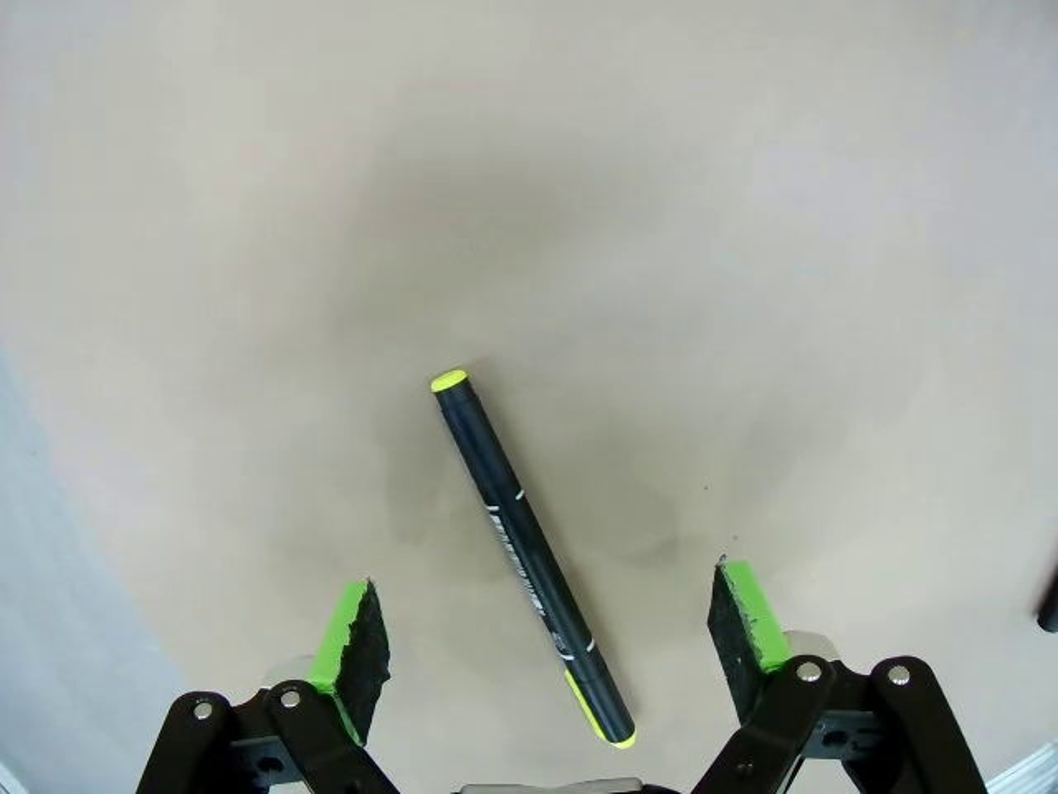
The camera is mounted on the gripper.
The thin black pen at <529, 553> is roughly 0.4 inches across.
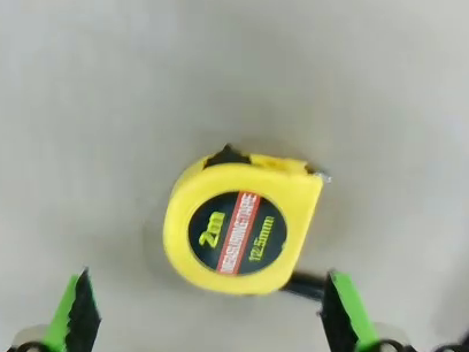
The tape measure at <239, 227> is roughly 2.2 inches across.
